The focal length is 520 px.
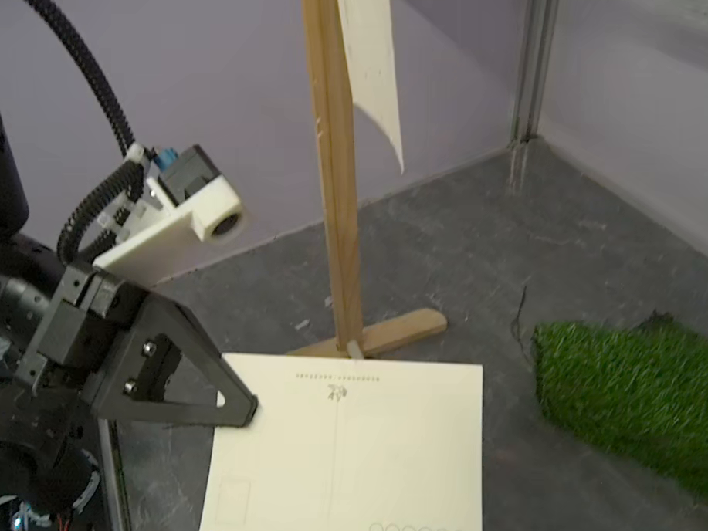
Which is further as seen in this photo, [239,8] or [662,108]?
[662,108]

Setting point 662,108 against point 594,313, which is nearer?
point 594,313

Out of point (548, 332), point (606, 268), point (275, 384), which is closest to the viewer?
point (275, 384)

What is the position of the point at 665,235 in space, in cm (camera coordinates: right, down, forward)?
(39.1, -3.2, 67.4)

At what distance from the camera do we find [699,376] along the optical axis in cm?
46.0

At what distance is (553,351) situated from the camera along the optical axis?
486 millimetres

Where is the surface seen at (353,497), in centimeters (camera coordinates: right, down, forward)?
(0.0, 10.5, 24.2)

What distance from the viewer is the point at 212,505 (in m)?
0.25

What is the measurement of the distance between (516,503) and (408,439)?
24.7 cm

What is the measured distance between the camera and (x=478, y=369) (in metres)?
0.27

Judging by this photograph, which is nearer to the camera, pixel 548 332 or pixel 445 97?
pixel 548 332

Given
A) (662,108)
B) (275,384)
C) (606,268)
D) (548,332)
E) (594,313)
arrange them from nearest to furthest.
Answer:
(275,384), (548,332), (594,313), (606,268), (662,108)

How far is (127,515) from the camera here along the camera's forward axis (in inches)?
18.23

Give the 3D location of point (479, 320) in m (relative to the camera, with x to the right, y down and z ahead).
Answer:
(0.144, 0.062, 0.600)

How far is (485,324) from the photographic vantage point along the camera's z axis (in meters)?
0.59

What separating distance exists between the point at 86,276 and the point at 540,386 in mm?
397

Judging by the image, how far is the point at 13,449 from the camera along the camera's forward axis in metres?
0.38

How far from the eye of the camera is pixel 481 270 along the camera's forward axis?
660 mm

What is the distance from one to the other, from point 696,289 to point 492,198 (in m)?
0.27

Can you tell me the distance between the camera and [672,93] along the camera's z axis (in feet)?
2.18

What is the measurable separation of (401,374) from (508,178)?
591 mm

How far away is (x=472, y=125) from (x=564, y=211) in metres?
0.21

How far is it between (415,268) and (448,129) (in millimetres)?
269
